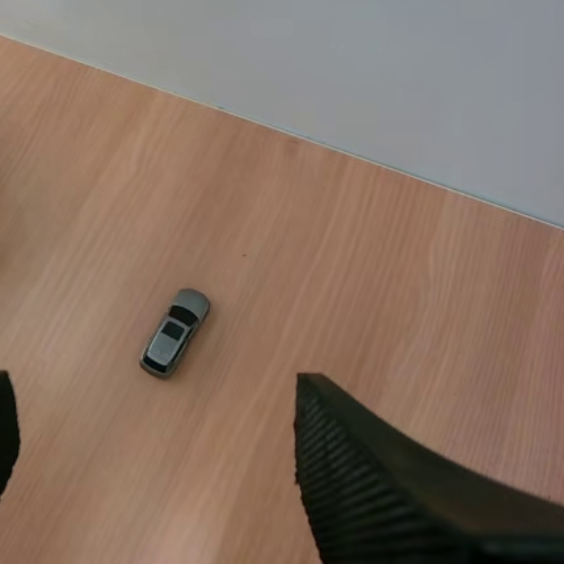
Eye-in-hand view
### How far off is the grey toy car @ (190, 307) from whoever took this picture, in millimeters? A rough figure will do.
approximately 365 millimetres

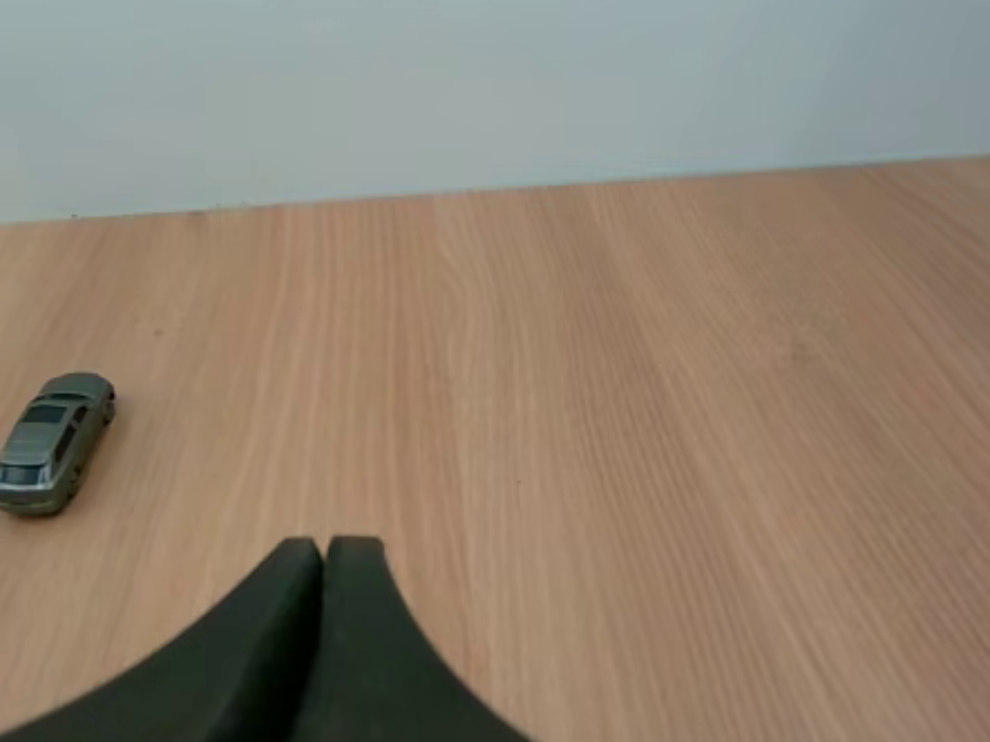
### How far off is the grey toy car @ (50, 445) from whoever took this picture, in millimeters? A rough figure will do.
approximately 299 millimetres

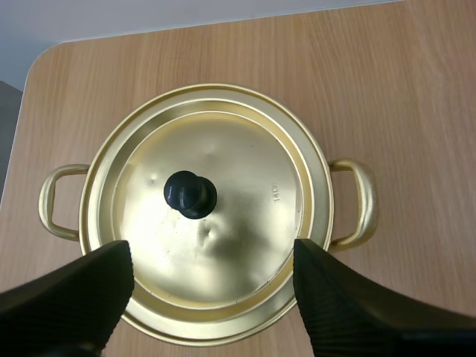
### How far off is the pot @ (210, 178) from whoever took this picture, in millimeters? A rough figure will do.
approximately 188 millimetres

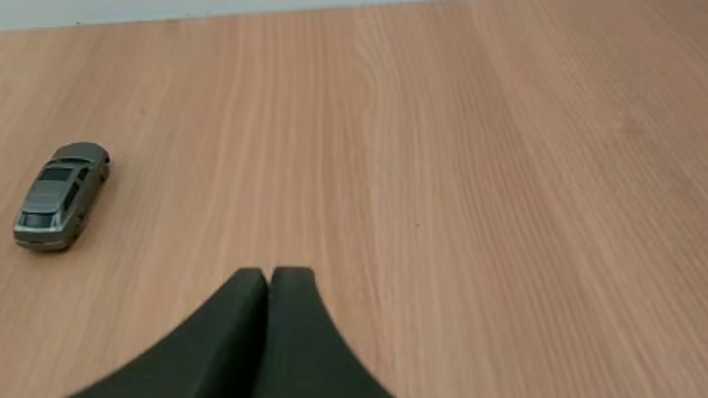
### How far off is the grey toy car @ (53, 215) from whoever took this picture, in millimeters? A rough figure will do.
approximately 293 millimetres

